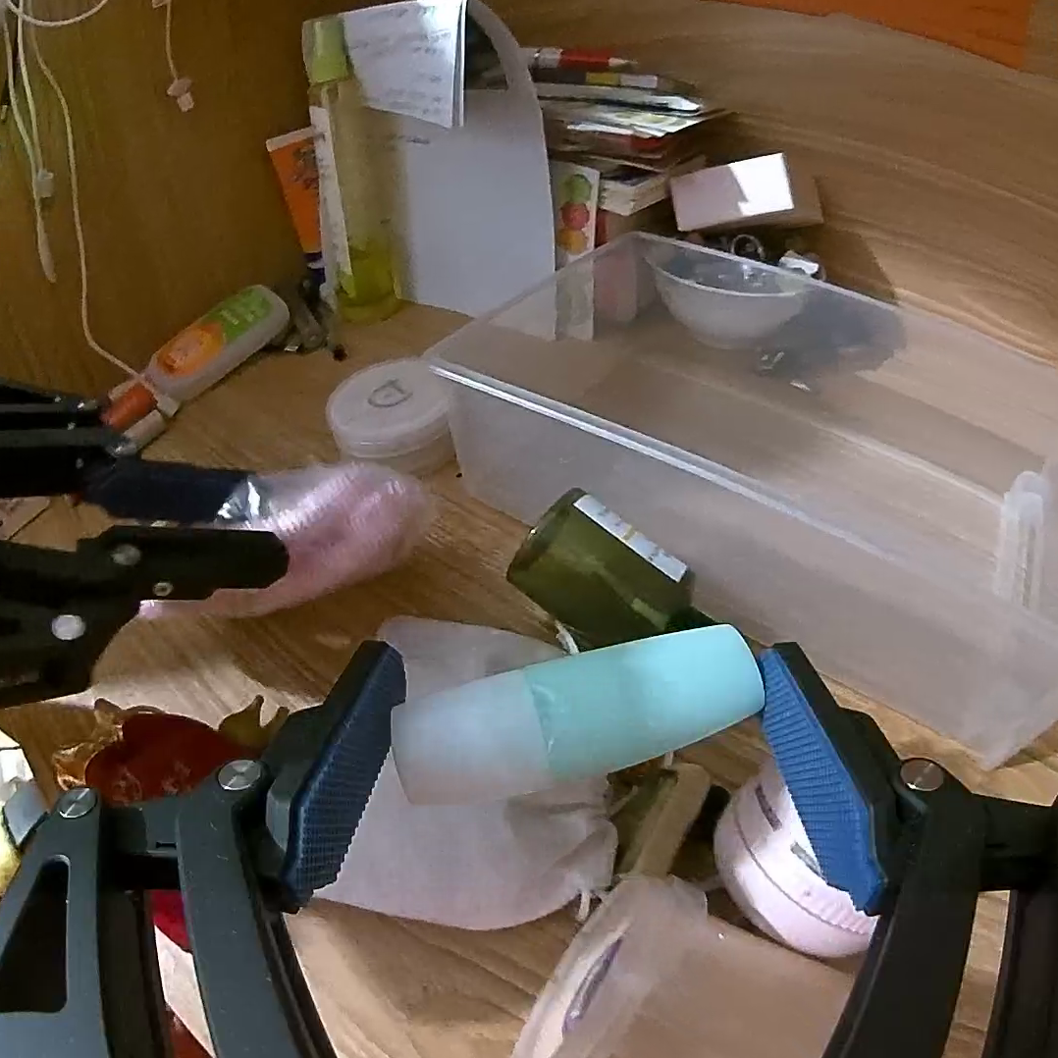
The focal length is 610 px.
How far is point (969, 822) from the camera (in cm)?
5.8
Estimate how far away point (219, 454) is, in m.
0.30
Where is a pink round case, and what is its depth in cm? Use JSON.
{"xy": [773, 871], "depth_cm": 11.3}
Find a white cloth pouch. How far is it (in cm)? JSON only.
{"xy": [469, 851], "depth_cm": 13.3}
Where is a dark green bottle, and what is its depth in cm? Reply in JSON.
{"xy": [597, 576], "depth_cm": 18.8}
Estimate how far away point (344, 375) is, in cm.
34.7
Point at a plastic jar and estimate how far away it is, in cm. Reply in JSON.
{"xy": [665, 998], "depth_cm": 8.4}
